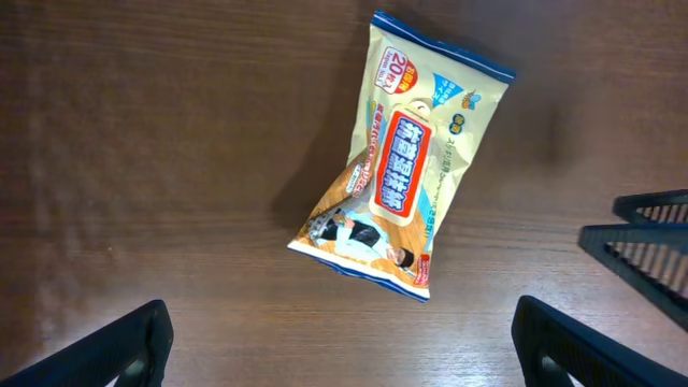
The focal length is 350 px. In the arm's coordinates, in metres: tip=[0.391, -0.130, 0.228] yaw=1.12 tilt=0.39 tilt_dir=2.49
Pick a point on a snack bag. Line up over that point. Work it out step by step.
Snack bag: pixel (433, 87)
Going straight down, the gripper lands at: (325, 218)
Gap right in the image ~ 0.093 m
Gap up in the image ~ 0.112 m
Image right, in the arm's axes = (cos(yaw), sin(yaw)) = (cos(1.12), sin(1.12)) = (0.436, 0.900)
Image up, in the arm's axes = (-sin(yaw), cos(yaw)) = (-0.900, 0.436)
Move = gap right * image right + gap up * image up = 0.093 * (0.436, 0.900) + 0.112 * (-0.900, 0.436) = (-0.060, 0.133) m
Target = tip + move = (0.391, -0.130) + (-0.060, 0.133) = (0.331, 0.003) m
Length of the move = sqrt((-0.060)**2 + 0.133**2) = 0.146 m
Lined up already (within 0.02 m)? 0.146 >= 0.02, so no
